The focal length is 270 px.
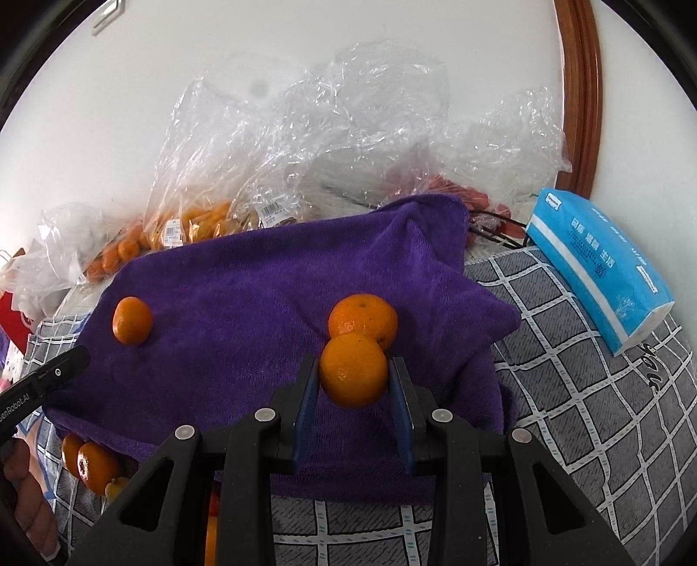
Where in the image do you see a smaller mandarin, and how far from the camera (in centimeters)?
(132, 320), 16.8 centimeters

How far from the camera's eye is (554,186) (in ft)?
1.197

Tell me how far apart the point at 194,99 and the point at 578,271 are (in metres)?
0.419

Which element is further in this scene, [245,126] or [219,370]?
[245,126]

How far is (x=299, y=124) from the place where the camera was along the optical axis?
0.720ft

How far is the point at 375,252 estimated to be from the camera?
0.223m

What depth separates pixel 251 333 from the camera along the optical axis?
0.609 ft

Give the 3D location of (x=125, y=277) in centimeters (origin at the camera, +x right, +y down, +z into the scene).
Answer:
(-25.5, -2.2, 22.0)

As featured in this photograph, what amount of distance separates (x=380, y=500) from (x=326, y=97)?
26.8 cm

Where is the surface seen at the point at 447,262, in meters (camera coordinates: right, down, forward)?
(0.077, -0.028, 0.209)

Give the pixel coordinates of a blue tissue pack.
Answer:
[603,270]

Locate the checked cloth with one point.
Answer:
[588,392]

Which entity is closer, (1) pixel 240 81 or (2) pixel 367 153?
(2) pixel 367 153

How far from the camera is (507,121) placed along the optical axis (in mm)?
247

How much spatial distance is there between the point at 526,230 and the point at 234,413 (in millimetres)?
296

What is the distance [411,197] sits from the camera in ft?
0.789

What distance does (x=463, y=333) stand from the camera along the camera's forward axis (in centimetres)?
12.8

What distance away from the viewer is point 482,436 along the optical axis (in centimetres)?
6.9

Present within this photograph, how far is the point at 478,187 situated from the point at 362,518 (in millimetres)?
335

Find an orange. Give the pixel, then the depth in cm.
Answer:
(354, 369), 10.8 cm

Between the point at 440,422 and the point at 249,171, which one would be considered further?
the point at 249,171
